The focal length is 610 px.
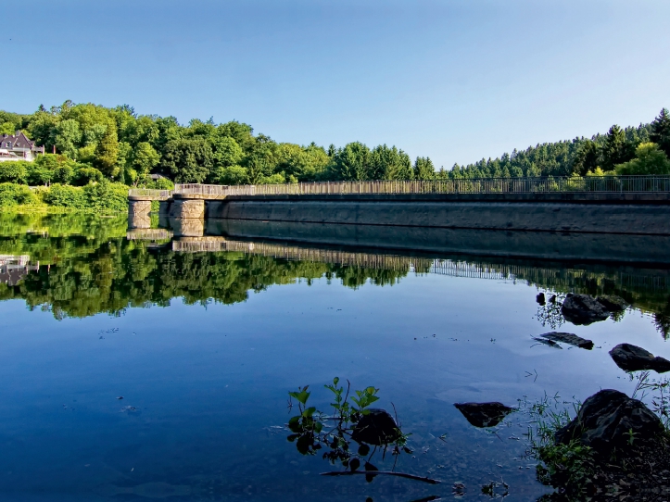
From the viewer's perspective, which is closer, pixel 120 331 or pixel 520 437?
pixel 520 437

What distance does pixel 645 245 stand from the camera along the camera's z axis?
2773 cm

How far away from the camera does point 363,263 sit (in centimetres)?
2333

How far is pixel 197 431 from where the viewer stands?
6855 millimetres

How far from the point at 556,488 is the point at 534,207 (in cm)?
3339

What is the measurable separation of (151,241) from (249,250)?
8444 mm

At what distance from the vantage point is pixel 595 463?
233 inches

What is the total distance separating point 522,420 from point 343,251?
2089 centimetres

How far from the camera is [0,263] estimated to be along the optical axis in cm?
2145

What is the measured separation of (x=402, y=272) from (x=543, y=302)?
6.78m

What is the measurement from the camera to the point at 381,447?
256 inches

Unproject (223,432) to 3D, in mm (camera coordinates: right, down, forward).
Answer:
(-1248, 2034, 6838)

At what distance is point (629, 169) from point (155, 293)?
49.7 m

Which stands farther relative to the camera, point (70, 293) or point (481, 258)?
point (481, 258)

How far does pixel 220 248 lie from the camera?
98.3 ft

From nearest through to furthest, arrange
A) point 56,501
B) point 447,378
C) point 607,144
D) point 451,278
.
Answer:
point 56,501 → point 447,378 → point 451,278 → point 607,144

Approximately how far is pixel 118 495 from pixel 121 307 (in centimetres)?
902

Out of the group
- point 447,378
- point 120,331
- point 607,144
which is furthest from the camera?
point 607,144

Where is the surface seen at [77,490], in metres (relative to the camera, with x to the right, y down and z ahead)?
(-2.36, 2.19, 5.60)

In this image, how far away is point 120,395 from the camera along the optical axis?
8.02 metres

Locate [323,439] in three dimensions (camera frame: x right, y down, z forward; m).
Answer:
(-0.12, 2.09, 6.73)

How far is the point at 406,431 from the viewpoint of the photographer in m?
6.90

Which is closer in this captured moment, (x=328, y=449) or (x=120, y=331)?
(x=328, y=449)
